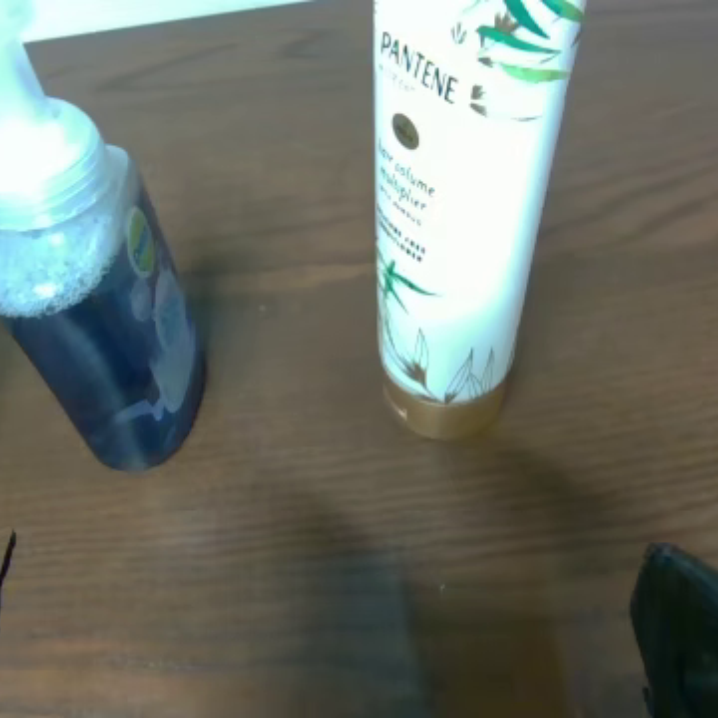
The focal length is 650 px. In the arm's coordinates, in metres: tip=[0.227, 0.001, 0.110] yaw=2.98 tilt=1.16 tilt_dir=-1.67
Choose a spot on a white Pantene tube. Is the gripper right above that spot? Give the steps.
White Pantene tube: pixel (471, 62)
Spot straight below the gripper: below the picture
Error right in the picture: about 0.038 m
Error up in the picture: about 0.102 m
Picture right, in the arm's axes = (cos(yaw), sin(yaw)) = (cos(2.98), sin(2.98)) = (-0.987, 0.161)
Picture up, in the arm's axes = (-sin(yaw), cos(yaw)) = (-0.161, -0.987)
Move = error right * picture right + error up * picture up = 0.038 * (-0.987, 0.161) + 0.102 * (-0.161, -0.987) = (-0.054, -0.095) m
New position = tip + move = (0.227, 0.001) + (-0.054, -0.095) = (0.173, -0.094) m
Distance to move = sqrt((-0.054)^2 + (-0.095)^2) = 0.109 m
Lined up (within 0.02 m)? 0.109 >= 0.02, so no
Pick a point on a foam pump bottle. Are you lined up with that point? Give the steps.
Foam pump bottle: pixel (72, 260)
Spot straight below the gripper: below the picture
Error right in the picture: about -0.075 m
Error up in the picture: about 0.109 m
Picture right, in the arm's axes = (cos(yaw), sin(yaw)) = (cos(2.98), sin(2.98)) = (-0.987, 0.161)
Picture up, in the arm's axes = (-sin(yaw), cos(yaw)) = (-0.161, -0.987)
Move = error right * picture right + error up * picture up = -0.075 * (-0.987, 0.161) + 0.109 * (-0.161, -0.987) = (0.056, -0.120) m
New position = tip + move = (0.227, 0.001) + (0.056, -0.120) = (0.283, -0.119) m
Distance to move = sqrt(0.056^2 + (-0.120)^2) = 0.132 m
Lined up (within 0.02 m)? 0.132 >= 0.02, so no
